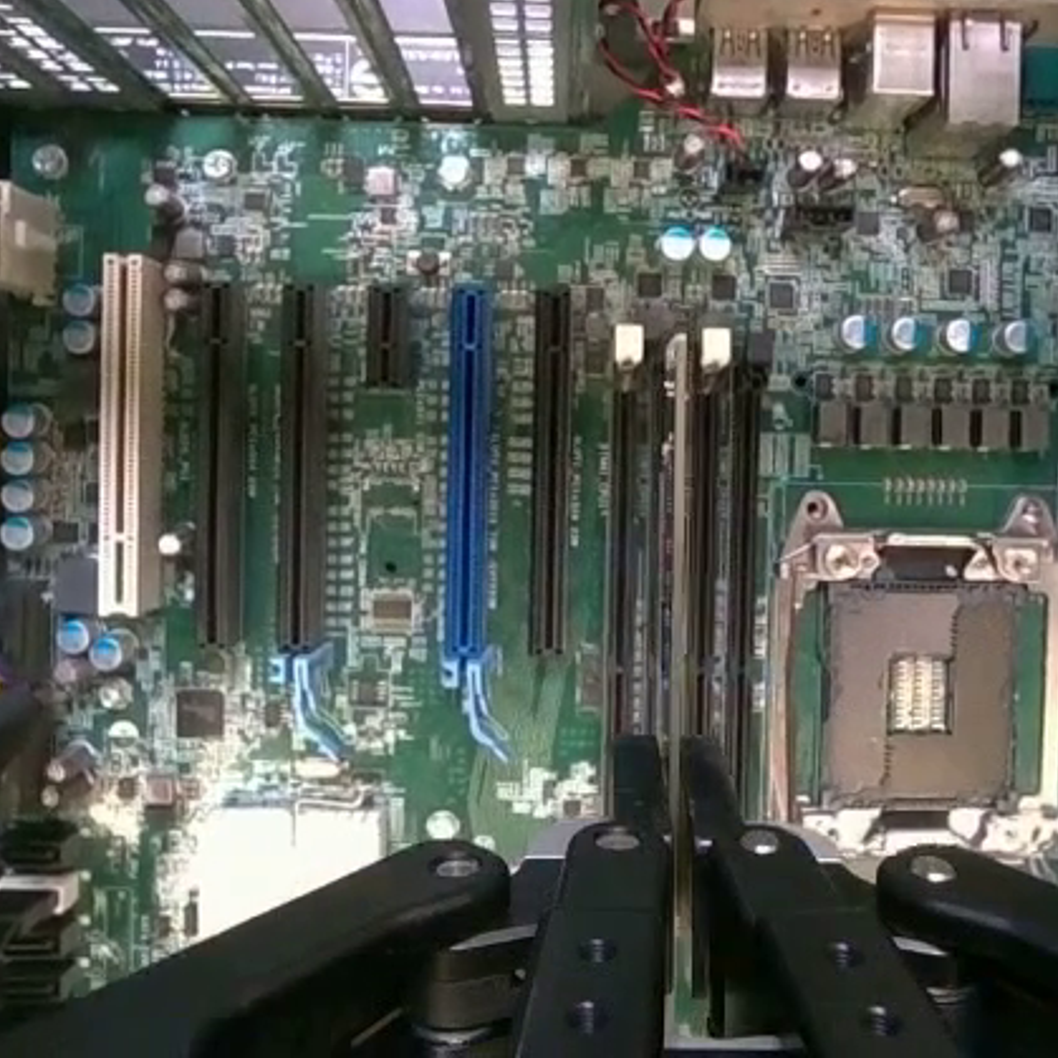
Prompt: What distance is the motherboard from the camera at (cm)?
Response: About 25.1 cm from the camera.

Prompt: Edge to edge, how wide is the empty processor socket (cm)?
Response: I'd say 4.8 cm.

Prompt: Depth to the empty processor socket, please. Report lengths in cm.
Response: Roughly 25.4 cm.

